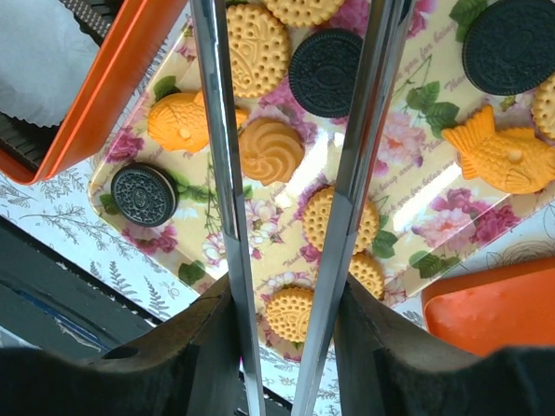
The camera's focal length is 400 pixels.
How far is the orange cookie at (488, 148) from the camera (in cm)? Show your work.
True size: about 5.7 cm
Edges: (454, 129), (548, 181)
Size in pixels = sqrt((548 - 454)^2 + (181 - 129)^2) = 107 px
Depth = focal length * true size / size in pixels = 400 * 5.7 / 107 = 21.3 cm
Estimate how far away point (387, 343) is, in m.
0.076
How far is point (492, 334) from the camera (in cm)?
29.5
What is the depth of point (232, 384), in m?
0.110
